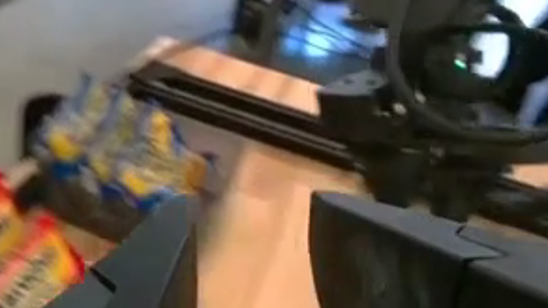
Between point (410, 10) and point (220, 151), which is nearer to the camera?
point (410, 10)

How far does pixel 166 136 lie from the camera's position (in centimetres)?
62.8

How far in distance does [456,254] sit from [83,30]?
2.693m

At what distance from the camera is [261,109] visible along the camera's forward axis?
0.837m

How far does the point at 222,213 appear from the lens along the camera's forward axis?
68.3 centimetres

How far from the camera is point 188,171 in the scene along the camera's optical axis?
645 mm

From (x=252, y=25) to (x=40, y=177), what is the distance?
229.4cm

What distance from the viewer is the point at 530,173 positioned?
86.7 cm

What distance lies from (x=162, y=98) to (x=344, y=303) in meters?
0.737

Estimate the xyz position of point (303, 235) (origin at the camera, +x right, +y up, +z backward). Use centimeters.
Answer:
(2.9, -8.9, -68.4)

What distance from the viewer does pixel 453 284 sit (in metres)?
0.066

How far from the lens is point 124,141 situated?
604mm

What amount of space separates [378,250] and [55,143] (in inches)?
20.62

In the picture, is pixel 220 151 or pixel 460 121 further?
pixel 220 151

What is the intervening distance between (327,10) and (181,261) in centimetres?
293.7

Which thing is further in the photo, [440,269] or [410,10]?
[410,10]

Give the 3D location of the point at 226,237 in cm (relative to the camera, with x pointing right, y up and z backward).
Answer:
(-5.3, -8.8, -65.2)

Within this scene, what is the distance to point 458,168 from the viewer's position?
0.408 metres

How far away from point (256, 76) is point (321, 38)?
185.7 centimetres

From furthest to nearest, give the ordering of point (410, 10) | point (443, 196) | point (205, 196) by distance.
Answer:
point (205, 196)
point (443, 196)
point (410, 10)

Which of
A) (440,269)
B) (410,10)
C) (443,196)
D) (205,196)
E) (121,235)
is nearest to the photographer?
(440,269)

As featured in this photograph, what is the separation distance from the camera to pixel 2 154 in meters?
1.818

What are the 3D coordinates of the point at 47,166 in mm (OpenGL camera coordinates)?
(-220, -12, -569)
